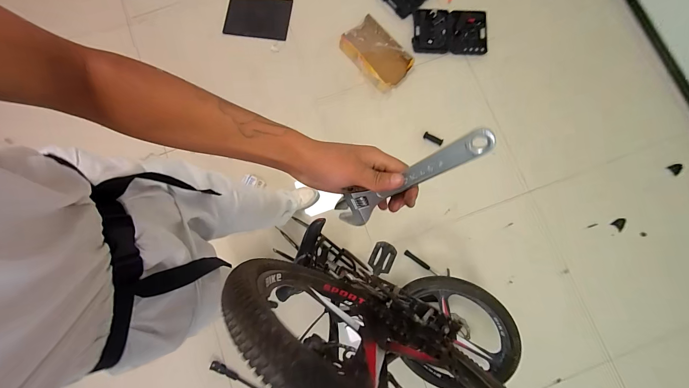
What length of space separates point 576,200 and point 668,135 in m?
0.666

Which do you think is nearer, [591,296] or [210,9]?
[591,296]

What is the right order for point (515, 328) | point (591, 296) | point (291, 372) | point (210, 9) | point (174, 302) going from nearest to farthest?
point (291, 372), point (174, 302), point (515, 328), point (591, 296), point (210, 9)

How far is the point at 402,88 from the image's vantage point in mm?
1469

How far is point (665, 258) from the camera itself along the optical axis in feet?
4.342

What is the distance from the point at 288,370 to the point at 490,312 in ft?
3.362

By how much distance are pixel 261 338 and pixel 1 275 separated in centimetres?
19.1

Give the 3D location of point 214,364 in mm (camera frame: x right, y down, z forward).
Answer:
(-574, 756, 1281)

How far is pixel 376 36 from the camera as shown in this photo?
1455 millimetres

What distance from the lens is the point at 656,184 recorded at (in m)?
1.381

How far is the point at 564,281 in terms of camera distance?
4.250 feet

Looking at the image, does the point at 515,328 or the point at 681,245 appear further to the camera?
the point at 681,245

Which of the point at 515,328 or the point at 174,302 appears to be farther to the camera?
the point at 515,328

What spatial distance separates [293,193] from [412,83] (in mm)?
815

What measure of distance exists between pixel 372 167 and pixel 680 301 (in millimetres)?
1844

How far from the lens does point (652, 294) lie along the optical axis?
4.256 feet

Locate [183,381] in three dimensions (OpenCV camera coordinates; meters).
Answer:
(-0.705, 0.820, 1.266)

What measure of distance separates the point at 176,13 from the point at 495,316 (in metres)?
2.010

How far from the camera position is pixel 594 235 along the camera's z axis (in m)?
1.331

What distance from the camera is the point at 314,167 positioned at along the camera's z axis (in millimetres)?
300

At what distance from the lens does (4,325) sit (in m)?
0.192

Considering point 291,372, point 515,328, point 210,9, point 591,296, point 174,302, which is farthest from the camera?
point 210,9

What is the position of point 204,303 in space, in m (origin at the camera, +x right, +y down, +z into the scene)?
(-0.269, 0.210, 0.557)
